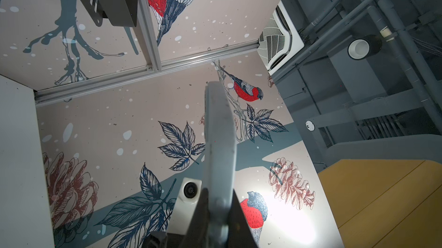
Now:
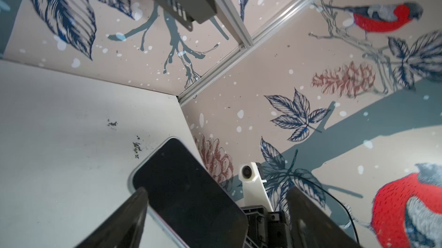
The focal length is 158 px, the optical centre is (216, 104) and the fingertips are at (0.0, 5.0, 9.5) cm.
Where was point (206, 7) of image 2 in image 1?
[126, 14]
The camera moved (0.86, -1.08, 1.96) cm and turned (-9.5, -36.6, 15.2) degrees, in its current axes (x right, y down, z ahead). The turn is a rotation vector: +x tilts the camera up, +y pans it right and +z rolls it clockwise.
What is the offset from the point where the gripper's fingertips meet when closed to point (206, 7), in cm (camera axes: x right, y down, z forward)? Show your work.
In image 1: (126, 14)
Lens distortion: small
Corrected for the turn = (126, 14) rotated by (9.5, 36.6, -15.2) degrees = (210, 8)
Disparity in x = 210 - 206 = 4 px, too small to triangulate
Depth ≈ 26.0 cm
Right of the camera ≈ -1.6 cm
Down from the camera ≈ -14.9 cm
Offset = (right, down, depth) - fingertips = (-1.6, -14.9, 26.0) - (0.0, 5.0, 9.5) = (-1.6, -19.9, 16.5) cm
Between the fingers? no
